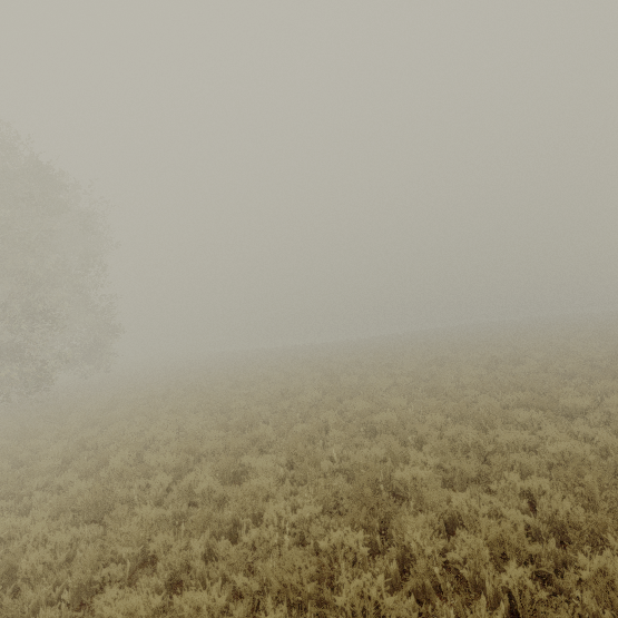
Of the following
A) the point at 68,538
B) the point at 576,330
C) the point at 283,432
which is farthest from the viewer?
the point at 576,330

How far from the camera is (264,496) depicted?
21.9 ft

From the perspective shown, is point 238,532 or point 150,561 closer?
point 150,561

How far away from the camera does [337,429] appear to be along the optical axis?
395 inches

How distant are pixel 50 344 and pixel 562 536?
33.9 m

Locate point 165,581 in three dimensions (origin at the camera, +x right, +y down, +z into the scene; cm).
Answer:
(-199, 376, 484)

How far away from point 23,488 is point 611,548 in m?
11.5

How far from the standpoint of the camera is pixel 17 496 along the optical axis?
7.92 m

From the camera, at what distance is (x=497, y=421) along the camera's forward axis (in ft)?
28.7

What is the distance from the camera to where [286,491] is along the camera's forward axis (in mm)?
6744

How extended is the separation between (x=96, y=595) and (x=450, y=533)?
5.18 metres

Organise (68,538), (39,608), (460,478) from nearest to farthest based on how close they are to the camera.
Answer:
(39,608)
(68,538)
(460,478)

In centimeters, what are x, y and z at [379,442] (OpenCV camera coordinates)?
(164, 318, 858)

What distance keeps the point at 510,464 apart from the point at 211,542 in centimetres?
528

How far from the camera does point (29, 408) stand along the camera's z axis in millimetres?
19574

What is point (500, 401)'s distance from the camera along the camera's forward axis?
11765mm

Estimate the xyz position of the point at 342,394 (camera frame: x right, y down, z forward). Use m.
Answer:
(1.26, 3.37, 14.03)

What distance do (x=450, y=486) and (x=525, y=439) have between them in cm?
214

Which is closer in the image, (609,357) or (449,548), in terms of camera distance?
(449,548)

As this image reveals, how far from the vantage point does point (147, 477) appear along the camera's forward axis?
849 centimetres

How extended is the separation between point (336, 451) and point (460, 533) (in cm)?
358

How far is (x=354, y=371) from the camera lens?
66.4 feet

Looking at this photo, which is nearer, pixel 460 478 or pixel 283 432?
pixel 460 478
